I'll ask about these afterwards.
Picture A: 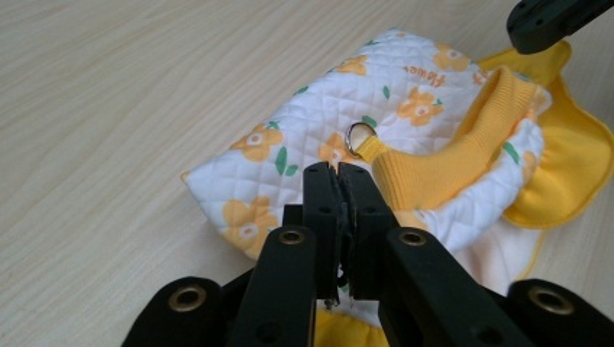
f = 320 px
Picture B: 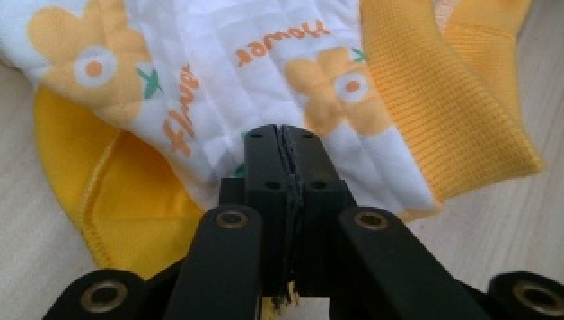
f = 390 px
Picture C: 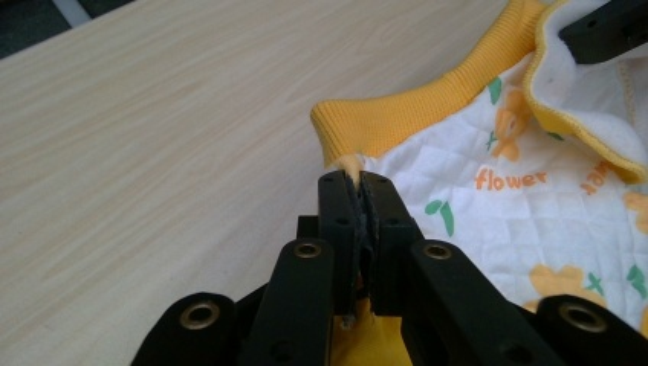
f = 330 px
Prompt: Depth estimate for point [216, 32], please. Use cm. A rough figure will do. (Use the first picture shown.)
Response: 25 centimetres

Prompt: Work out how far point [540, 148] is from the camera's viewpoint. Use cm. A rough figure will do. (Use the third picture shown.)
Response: 13 centimetres

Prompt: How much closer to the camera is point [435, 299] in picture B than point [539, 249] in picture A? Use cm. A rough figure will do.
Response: 13 centimetres

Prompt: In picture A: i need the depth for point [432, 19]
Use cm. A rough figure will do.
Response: 28 centimetres

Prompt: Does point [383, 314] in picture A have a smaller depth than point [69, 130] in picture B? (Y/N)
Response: Y

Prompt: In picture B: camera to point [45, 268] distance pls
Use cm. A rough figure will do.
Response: 10 centimetres

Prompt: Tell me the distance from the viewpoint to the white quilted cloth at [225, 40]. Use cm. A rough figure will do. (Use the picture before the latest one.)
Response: 11 centimetres

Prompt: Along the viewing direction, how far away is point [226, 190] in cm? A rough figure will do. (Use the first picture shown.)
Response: 15 centimetres

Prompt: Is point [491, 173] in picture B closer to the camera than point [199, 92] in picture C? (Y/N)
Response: Y

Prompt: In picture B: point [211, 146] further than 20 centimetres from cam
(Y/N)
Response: N

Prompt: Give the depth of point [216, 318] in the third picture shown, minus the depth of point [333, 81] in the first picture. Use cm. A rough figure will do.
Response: -13 centimetres

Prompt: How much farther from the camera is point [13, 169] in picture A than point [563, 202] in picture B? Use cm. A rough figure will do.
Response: 3 centimetres

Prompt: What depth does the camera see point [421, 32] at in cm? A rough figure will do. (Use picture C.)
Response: 28 centimetres

